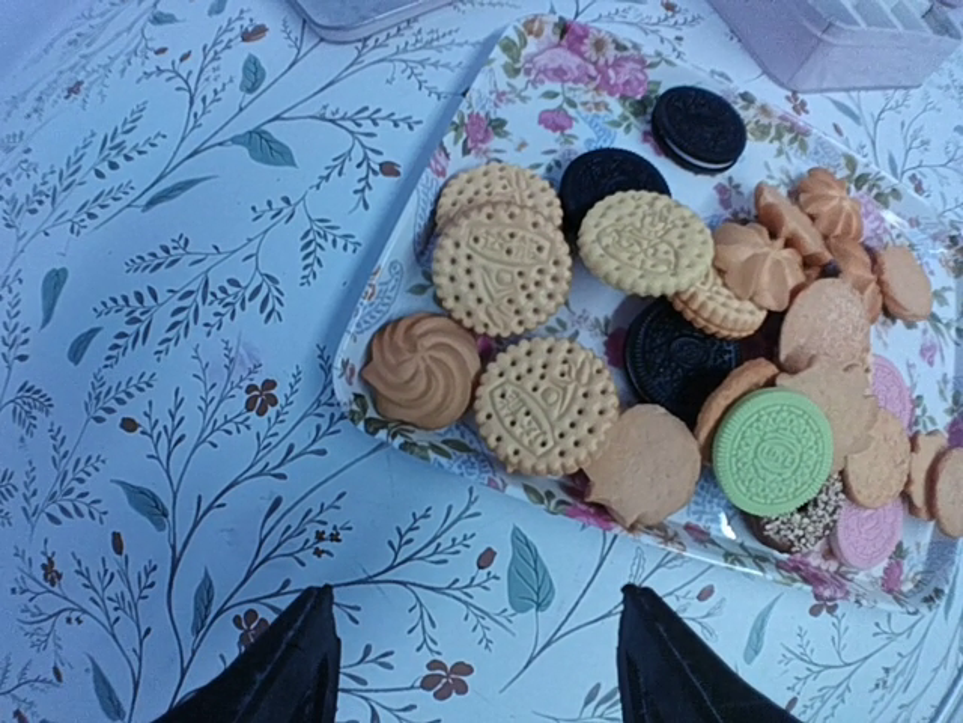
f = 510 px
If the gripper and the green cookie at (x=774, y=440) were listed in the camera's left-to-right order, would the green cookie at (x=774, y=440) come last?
yes

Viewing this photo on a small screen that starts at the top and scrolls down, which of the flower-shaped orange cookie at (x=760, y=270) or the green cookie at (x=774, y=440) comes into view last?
the green cookie

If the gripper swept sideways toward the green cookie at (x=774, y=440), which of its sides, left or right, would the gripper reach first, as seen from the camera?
left

